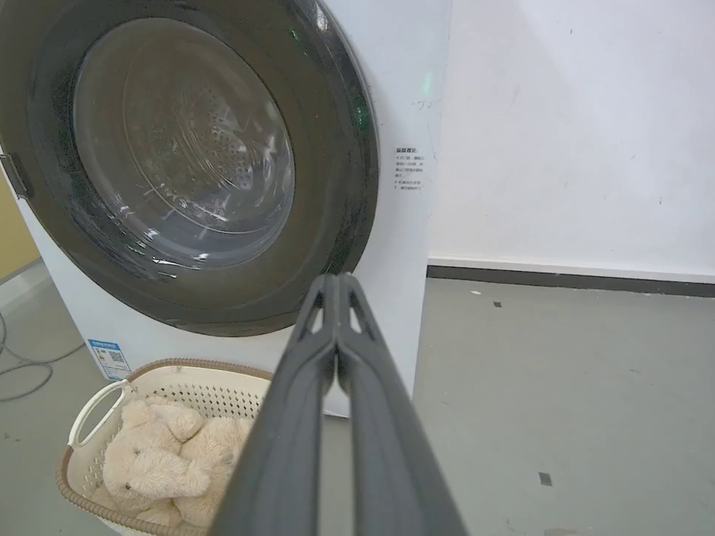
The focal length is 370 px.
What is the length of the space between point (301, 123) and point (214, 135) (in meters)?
0.163

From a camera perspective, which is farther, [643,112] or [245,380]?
[643,112]

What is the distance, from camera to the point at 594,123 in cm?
82.7

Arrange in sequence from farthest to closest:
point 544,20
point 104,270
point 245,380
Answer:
point 544,20, point 245,380, point 104,270

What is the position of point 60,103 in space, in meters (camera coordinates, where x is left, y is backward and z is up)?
(0.376, -0.421, 0.210)

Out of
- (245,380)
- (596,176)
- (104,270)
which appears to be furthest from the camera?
(596,176)

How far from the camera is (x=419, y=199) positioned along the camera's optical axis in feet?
1.379

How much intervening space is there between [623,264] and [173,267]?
42.42 inches

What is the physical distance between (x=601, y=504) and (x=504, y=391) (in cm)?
23.1

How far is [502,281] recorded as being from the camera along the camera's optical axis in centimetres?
106.3

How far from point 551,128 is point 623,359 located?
536mm

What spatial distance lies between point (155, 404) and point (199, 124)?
17.54 inches

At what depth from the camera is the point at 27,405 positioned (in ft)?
2.302

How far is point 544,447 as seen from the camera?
2.125 ft

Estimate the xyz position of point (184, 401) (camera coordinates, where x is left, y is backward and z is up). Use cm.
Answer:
(31.4, -63.4, -24.3)

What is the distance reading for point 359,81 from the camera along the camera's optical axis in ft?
1.083

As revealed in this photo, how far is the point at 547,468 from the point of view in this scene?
2.022ft

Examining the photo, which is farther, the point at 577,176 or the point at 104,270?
the point at 577,176

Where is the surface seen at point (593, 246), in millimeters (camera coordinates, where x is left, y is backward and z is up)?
(-607, -976, 55)

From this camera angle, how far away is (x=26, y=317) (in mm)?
957

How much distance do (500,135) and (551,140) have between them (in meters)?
0.115

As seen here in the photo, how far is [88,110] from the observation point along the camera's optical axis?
443 millimetres

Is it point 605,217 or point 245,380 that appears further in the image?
point 605,217
